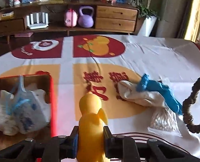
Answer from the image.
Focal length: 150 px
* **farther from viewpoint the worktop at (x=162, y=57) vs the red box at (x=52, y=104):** The worktop
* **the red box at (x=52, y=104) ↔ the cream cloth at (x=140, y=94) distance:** 211 millimeters
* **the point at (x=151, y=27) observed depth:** 1889 millimeters
